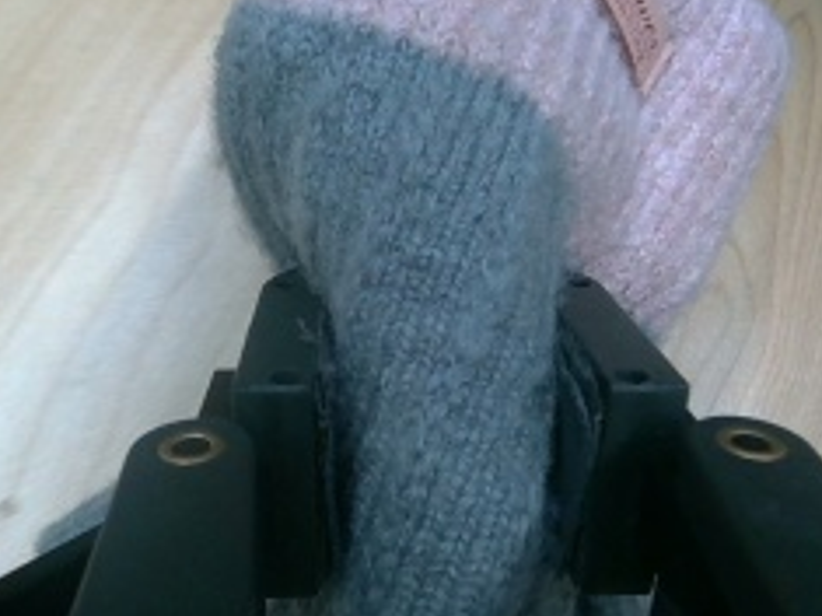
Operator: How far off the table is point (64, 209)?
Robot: ~0 mm
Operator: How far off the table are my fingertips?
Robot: ~61 mm
